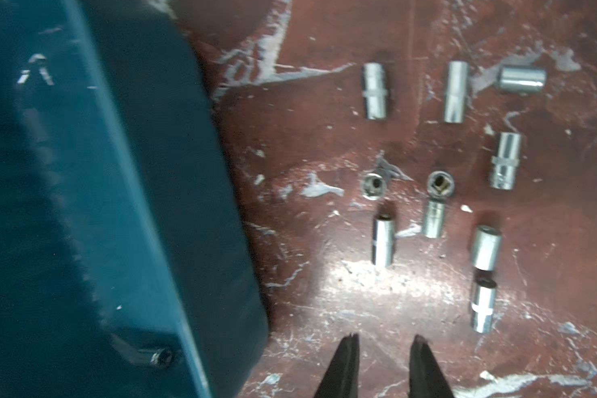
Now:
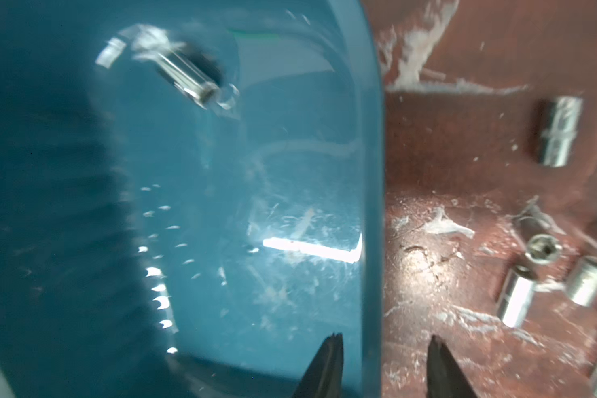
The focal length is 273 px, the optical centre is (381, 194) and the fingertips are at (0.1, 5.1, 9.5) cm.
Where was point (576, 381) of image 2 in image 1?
[462, 321]
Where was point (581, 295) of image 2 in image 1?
[432, 230]
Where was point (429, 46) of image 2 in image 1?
[276, 46]
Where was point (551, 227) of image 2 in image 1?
[400, 176]
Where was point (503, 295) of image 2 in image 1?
[372, 241]
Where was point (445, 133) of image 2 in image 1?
[302, 110]
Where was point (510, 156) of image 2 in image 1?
[354, 120]
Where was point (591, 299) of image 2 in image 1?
[440, 231]
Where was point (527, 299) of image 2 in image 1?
[387, 239]
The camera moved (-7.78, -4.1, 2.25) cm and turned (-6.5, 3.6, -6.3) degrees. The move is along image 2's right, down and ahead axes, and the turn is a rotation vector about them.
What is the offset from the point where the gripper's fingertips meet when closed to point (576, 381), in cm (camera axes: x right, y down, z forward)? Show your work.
In image 1: (462, 321)
Lens distortion: small
With the camera's turn undone = (462, 321) rotated by (6.5, -3.6, 6.3) degrees = (429, 290)
Shift in x = 429 − 576 = -147 px
Pixels from centre = 429 − 381 = 48 px
Depth = (focal length × move right − pixels from centre × move ahead) / shift = (273 × (-7.78) − 48 × 2.25) / (-147) = (-2123.94 − 108) / (-147) = -2231.94 / (-147) = 15.2 cm
Right of the camera ≈ 10.9 cm
Down from the camera ≈ 9.8 cm
Offset = (right, down, depth) − fingertips = (10.9, 9.8, 15.2) − (0.1, 5.1, 9.5) = (10.8, 4.7, 5.7) cm
Between the fingers? no
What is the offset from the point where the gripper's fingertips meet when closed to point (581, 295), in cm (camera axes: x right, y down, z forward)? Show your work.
In image 1: (432, 230)
Lens distortion: small
With the camera's turn undone = (432, 230) rotated by (6.5, -3.6, 6.3) degrees = (412, 203)
Shift in x = 412 − 581 = -169 px
Pixels from centre = 412 − 381 = 31 px
Depth = (focal length × move right − pixels from centre × move ahead) / shift = (273 × (-7.78) − 31 × 2.25) / (-169) = (-2123.94 − 69.75) / (-169) = -2193.69 / (-169) = 13.0 cm
Right of the camera ≈ 9.6 cm
Down from the camera ≈ 4.5 cm
Offset = (right, down, depth) − fingertips = (9.6, 4.5, 13.0) − (0.1, 5.1, 9.5) = (9.5, -0.6, 3.5) cm
Between the fingers? no
